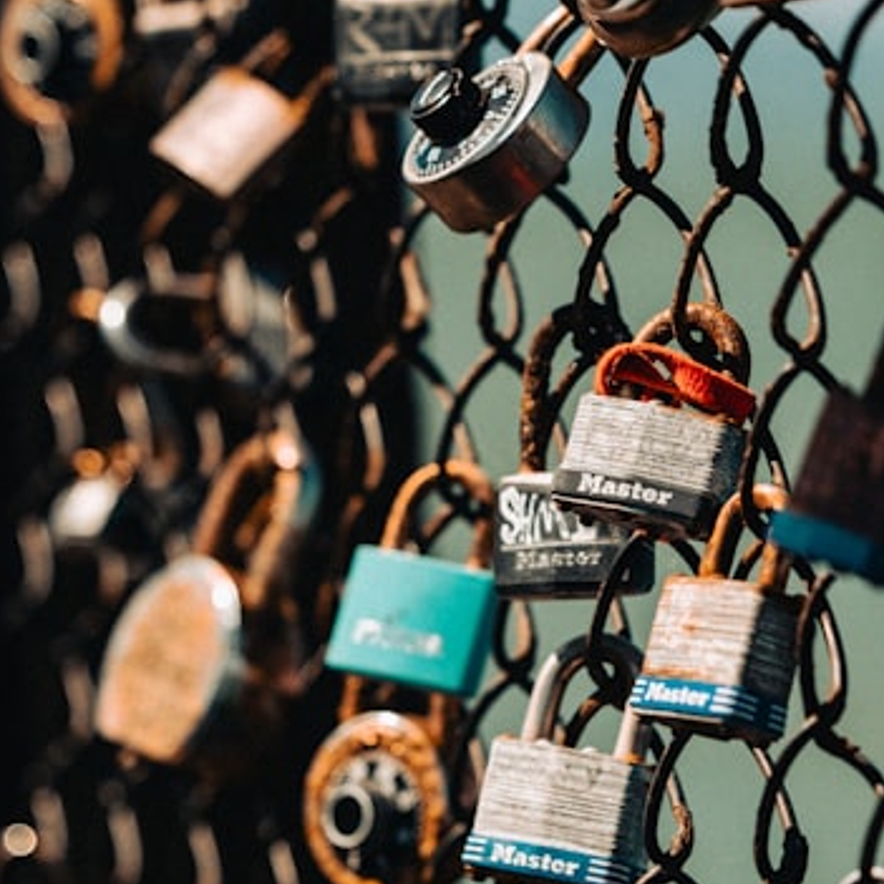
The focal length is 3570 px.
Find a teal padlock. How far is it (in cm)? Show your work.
Location: (421, 598)
Edges: (391, 681), (467, 464)
Size in pixels = sqrt((467 - 391)**2 + (681 - 464)**2) = 230 px
Physical size ~ 5.7 cm
Depth = focal length * physical size / size in pixels = 3570 * 5.7 / 230 = 88.5 cm
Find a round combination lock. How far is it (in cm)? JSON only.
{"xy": [376, 807], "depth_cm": 91.5}
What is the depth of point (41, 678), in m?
1.104
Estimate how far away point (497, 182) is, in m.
0.846
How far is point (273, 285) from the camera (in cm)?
99.5
